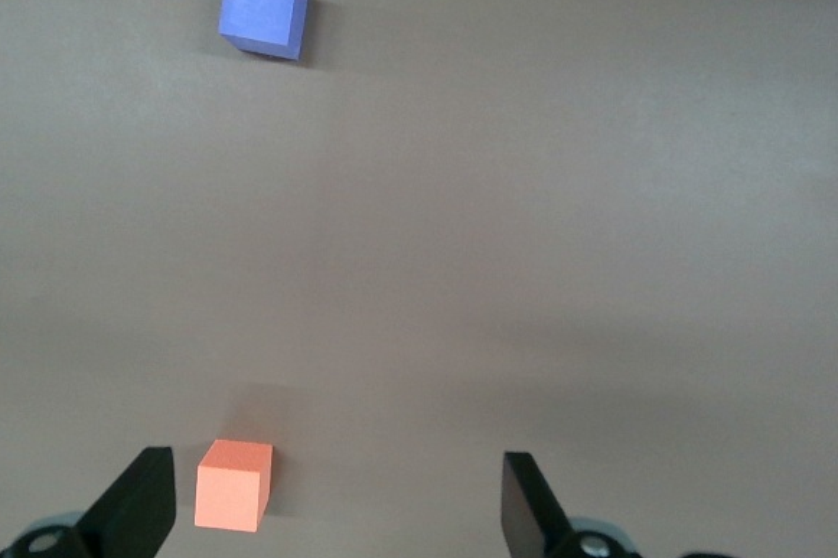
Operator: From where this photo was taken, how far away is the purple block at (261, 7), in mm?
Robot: About 461 millimetres
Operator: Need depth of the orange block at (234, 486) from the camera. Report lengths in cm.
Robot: About 53.0 centimetres
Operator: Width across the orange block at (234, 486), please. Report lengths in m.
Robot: About 0.069 metres
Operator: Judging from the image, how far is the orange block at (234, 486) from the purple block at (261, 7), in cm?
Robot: About 43.3 centimetres
